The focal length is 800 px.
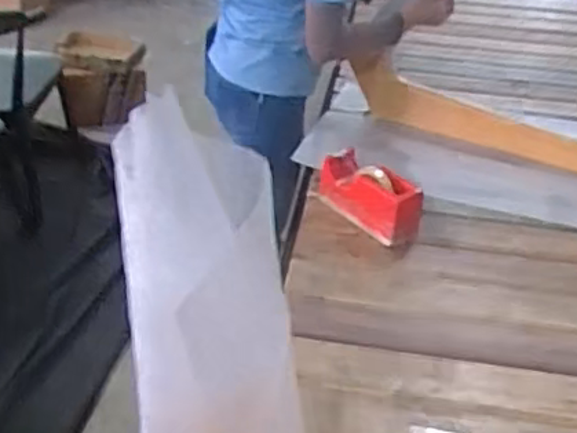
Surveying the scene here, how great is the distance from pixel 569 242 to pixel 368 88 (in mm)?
733

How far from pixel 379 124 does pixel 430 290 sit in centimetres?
69.2

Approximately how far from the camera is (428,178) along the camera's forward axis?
5.802ft

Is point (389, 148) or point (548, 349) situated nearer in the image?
point (548, 349)

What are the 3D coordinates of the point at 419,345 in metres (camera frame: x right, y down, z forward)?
(0.217, 0.214, 1.341)

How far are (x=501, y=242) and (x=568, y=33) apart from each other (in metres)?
1.41

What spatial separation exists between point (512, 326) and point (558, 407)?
194 millimetres

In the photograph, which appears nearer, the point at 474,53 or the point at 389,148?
the point at 389,148

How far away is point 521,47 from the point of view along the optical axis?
253.0 centimetres

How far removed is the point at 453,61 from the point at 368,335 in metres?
1.31

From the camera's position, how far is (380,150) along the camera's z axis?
72.48 inches

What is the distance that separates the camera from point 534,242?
1.61 meters

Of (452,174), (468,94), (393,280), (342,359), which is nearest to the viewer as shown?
(342,359)

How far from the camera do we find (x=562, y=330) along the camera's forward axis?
4.556 feet

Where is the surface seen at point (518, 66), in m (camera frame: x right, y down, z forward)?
(0.680, -0.442, 2.393)

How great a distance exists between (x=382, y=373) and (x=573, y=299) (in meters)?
0.42

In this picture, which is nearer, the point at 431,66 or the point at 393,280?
the point at 393,280

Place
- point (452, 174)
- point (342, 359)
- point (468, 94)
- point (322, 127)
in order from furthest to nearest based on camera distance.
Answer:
point (468, 94) → point (322, 127) → point (452, 174) → point (342, 359)

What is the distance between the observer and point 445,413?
3.968ft

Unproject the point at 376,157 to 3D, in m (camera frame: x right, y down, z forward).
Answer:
(0.201, -0.134, 1.841)

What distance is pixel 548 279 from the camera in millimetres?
1510

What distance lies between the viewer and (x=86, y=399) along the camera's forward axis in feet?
7.89

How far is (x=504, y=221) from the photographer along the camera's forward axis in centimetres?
168.8
